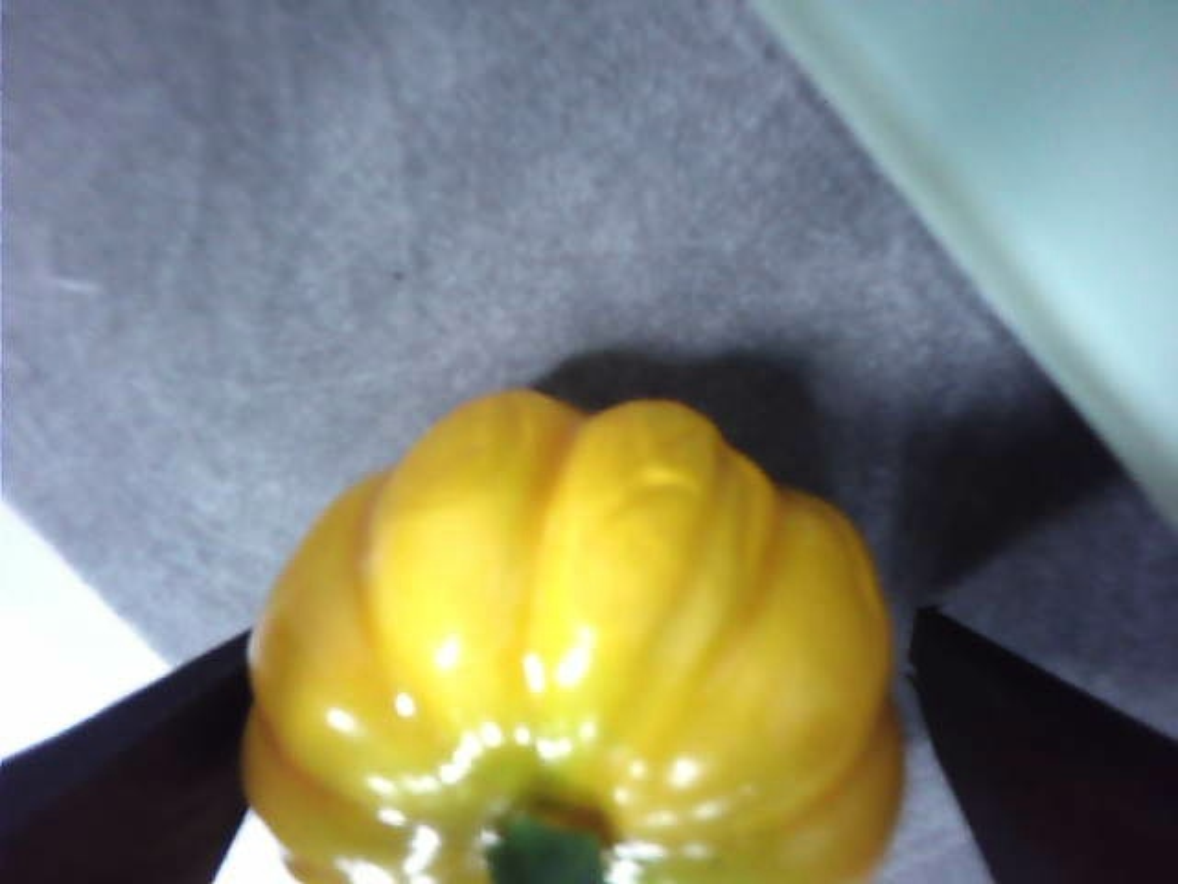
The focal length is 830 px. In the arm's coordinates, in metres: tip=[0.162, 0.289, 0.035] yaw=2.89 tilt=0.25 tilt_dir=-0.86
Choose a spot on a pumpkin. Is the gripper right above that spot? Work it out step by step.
Pumpkin: at (580, 628)
Where the gripper would land: (610, 638)
Error right in the image ≈ 0.004 m
Error up in the image ≈ 0.021 m
Image right, in the arm's axes = (cos(yaw), sin(yaw)) = (cos(2.89), sin(2.89)) = (-0.969, 0.249)
Image up, in the arm's axes = (-sin(yaw), cos(yaw)) = (-0.249, -0.969)
Move = error right × image right + error up × image up = 0.004 × (-0.969, 0.249) + 0.021 × (-0.249, -0.969) = (-0.009, -0.019) m
Target = tip + move = (0.162, 0.289) + (-0.009, -0.019) = (0.153, 0.270) m
Distance to move = √((-0.009)² + (-0.019)²) = 0.021 m
Lined up (within 0.02 m)? 0.021 ≥ 0.02, so no
